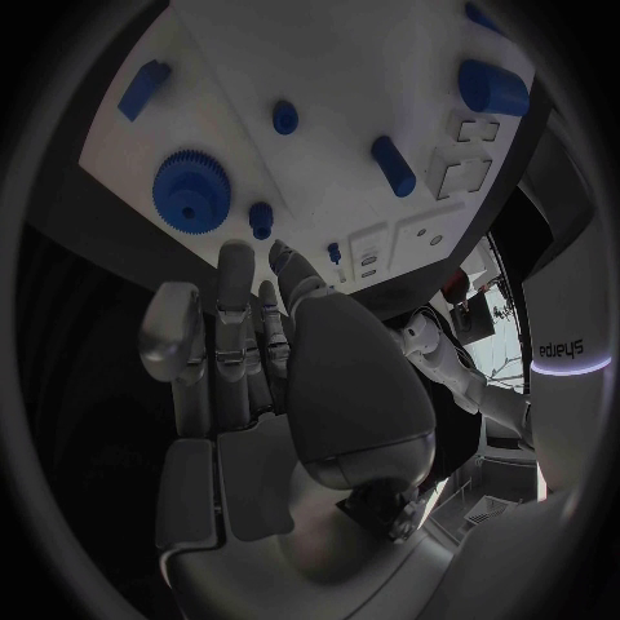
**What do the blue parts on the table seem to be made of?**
Plastic

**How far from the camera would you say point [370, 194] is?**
14.9 centimetres

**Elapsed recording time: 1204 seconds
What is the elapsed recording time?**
1204 seconds

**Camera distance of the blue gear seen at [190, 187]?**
8.8 centimetres

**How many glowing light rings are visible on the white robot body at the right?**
One

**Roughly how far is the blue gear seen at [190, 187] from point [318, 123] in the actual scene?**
8.7 centimetres

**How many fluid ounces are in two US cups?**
16 fluid ounces

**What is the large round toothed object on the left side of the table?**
A blue gear

